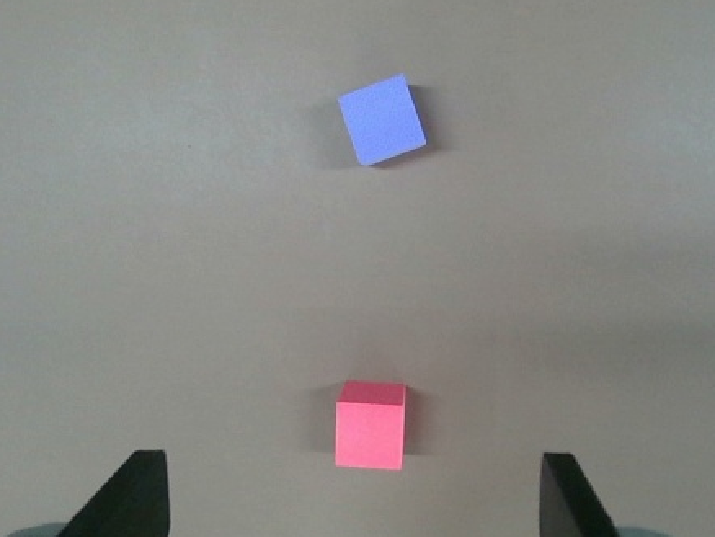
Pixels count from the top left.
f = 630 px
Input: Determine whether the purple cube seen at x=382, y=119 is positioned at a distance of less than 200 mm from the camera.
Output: nope
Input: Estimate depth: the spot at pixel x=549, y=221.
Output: 590 mm
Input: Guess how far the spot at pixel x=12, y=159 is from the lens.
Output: 637 mm
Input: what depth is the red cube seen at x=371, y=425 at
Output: 580 mm
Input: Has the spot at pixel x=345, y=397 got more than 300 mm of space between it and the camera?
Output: yep
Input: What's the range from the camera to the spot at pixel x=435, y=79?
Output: 582 mm
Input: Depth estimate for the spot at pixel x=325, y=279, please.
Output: 622 mm
